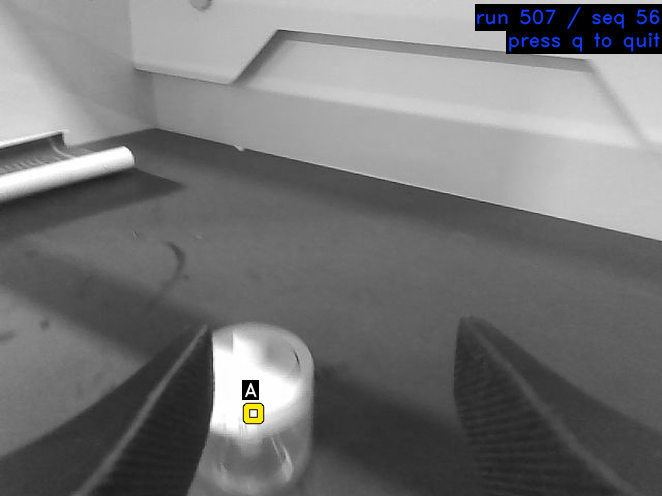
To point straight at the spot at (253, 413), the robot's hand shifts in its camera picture down.
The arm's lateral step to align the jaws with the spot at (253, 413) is 4.3 centimetres left.
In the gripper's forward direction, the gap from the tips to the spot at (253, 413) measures 13.9 centimetres.
